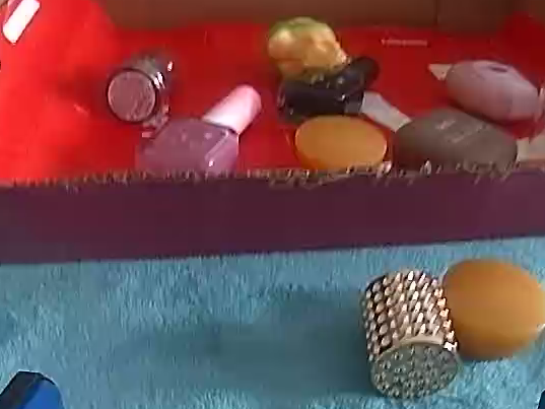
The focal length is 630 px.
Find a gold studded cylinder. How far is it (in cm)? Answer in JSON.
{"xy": [411, 334], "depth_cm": 16.3}
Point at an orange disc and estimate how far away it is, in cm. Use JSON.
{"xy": [342, 141], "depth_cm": 25.4}
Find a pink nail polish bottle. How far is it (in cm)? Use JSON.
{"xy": [205, 133], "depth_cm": 24.7}
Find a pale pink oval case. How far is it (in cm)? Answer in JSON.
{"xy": [493, 89], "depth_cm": 31.3}
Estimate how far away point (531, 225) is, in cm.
23.5
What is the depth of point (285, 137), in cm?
28.9
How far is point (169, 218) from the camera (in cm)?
19.9
